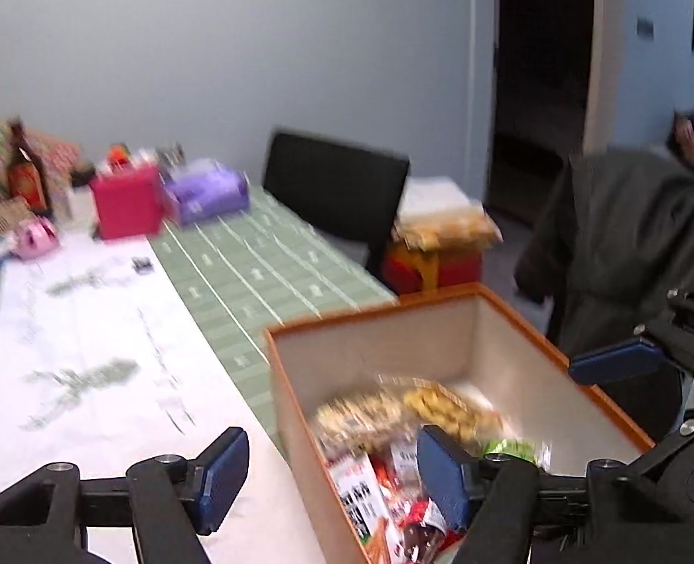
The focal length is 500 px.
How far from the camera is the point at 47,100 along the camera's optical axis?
2.969 ft

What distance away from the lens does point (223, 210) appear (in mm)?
906

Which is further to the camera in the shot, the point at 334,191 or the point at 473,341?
the point at 334,191

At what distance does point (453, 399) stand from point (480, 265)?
92.1 centimetres

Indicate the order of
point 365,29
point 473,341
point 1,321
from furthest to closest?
point 365,29, point 1,321, point 473,341

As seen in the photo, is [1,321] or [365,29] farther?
[365,29]

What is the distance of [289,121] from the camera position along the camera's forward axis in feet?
4.017

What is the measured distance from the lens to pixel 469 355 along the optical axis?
0.488 metres

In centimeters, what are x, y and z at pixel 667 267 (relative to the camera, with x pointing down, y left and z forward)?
(-3.2, -49.6, 65.2)

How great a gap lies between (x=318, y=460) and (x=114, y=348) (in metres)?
0.388

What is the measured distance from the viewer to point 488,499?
0.083m

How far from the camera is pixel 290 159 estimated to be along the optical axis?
1.011m

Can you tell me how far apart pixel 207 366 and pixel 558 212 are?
70.8cm

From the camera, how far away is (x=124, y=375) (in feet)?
1.657

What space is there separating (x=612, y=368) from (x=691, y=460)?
0.110 m

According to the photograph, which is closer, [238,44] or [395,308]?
[395,308]

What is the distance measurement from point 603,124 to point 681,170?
156.4cm

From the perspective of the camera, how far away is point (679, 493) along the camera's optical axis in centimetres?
10.7

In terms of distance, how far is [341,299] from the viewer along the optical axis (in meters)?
0.645

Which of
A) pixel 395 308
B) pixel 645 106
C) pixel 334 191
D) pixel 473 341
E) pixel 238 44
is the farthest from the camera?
pixel 645 106

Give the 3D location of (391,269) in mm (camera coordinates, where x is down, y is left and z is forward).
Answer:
(-33, -110, 1237)

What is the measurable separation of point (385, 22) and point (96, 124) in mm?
796

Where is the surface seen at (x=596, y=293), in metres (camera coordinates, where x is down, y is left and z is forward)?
(0.012, -0.395, 0.713)
